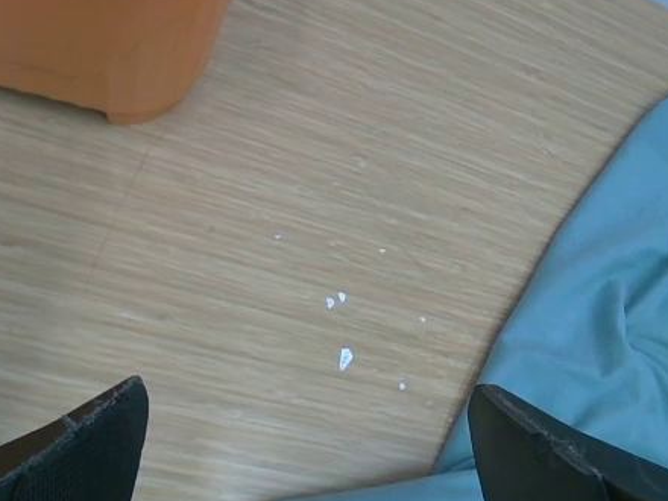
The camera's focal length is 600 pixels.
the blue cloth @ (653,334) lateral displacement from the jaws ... Right 0.27 metres
